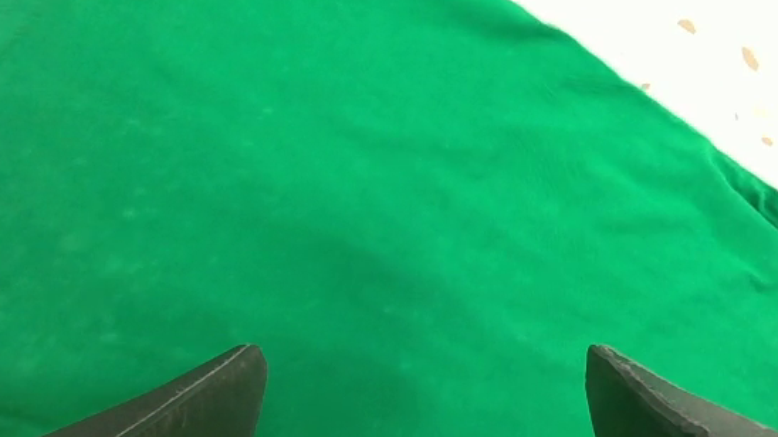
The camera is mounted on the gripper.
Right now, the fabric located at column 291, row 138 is 103 millimetres from the gripper tips.
